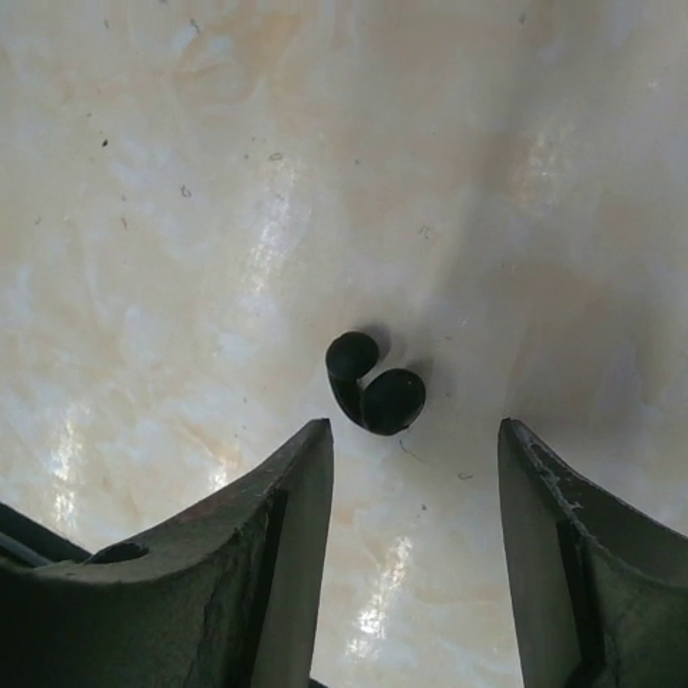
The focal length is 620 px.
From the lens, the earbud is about 148 mm away.
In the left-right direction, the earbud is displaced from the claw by 9 mm to the left.
